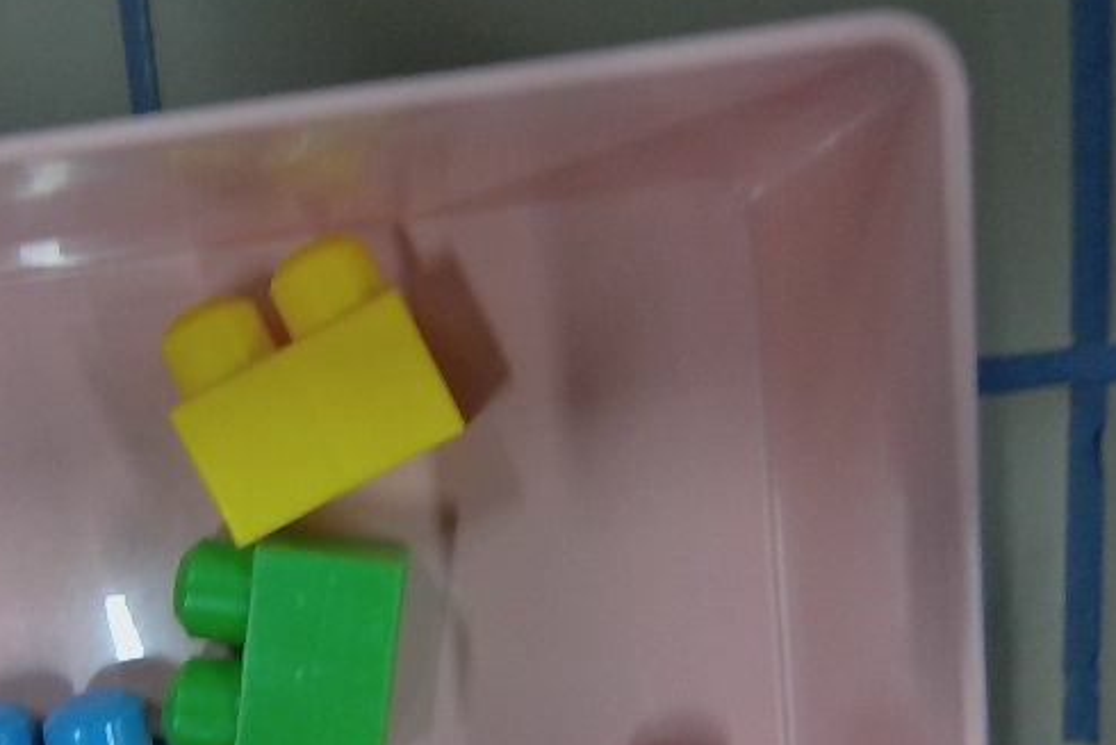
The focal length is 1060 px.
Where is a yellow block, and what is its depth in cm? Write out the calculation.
Position in the image: (304, 422)
Endpoints: (185, 444), (413, 324)
Size in the image = √((413 − 185)² + (444 − 324)²) = 258 px
Real size ≈ 6.1 cm
Depth = focal length × real size ÷ size in the image = 1060 × 6.1 ÷ 258 = 25.1 cm
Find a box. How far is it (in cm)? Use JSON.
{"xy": [682, 265], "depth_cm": 27.1}
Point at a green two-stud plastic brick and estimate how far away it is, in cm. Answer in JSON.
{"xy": [308, 607], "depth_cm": 25.8}
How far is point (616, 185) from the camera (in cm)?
25.8
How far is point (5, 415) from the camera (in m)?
0.284
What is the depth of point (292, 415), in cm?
25.1
